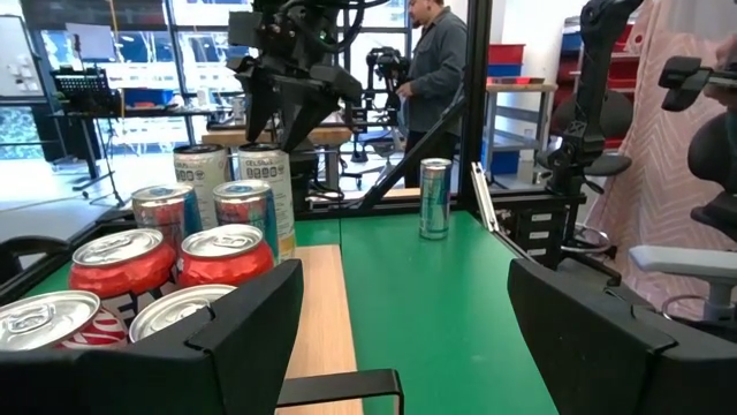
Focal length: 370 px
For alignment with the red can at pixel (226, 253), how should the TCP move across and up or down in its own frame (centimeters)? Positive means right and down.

[-11.0, 5.8]

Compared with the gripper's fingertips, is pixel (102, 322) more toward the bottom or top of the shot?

bottom

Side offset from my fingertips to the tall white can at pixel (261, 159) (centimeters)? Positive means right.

-13.3

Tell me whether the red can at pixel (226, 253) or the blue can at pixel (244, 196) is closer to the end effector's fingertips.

red can

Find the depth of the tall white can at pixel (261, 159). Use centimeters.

41.1

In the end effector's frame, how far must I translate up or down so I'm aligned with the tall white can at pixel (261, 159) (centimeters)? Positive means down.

3.2

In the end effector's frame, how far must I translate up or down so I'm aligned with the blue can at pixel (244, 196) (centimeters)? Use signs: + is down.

4.7

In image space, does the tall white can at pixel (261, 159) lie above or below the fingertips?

above

